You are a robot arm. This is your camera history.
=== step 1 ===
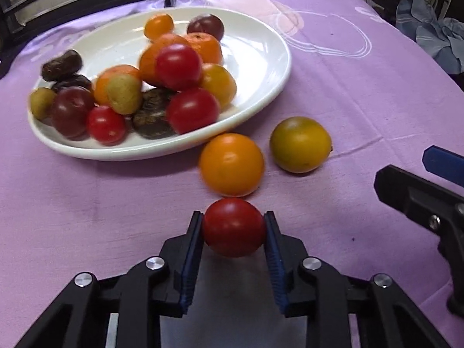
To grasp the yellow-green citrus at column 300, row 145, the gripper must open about 4 cm.
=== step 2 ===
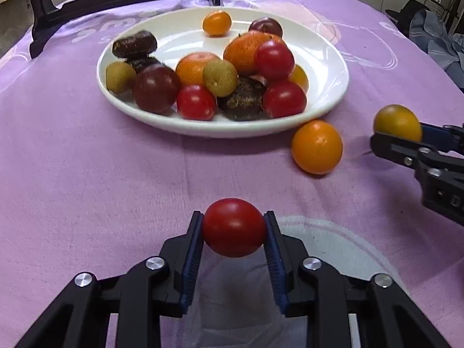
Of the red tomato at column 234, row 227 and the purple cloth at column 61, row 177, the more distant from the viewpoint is the purple cloth.
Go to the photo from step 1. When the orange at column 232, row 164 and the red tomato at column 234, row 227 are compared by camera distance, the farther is the orange.
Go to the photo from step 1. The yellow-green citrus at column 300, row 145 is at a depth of 14 cm.
